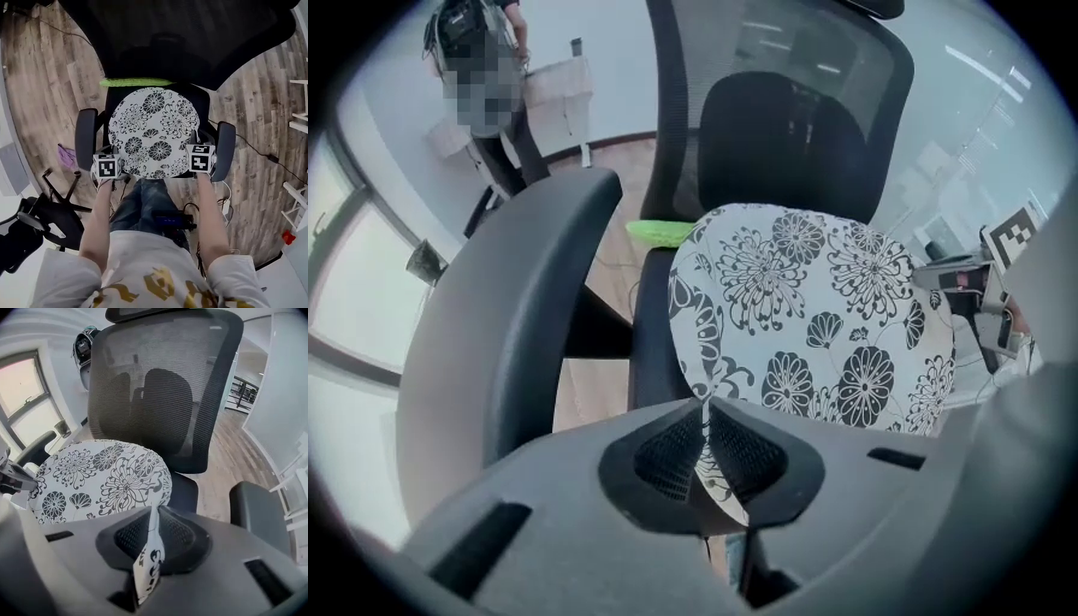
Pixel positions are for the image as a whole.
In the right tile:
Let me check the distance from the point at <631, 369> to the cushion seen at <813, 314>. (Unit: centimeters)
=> About 22.0 cm, straight-line.
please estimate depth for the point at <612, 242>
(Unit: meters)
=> Estimated at 0.850 m.
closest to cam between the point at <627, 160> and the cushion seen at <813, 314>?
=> the cushion seen at <813, 314>
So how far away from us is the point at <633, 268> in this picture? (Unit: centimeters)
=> Estimated at 79.7 cm.
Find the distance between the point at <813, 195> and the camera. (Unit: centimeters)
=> Estimated at 26.8 cm.
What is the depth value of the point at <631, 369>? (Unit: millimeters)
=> Looks like 202 mm.
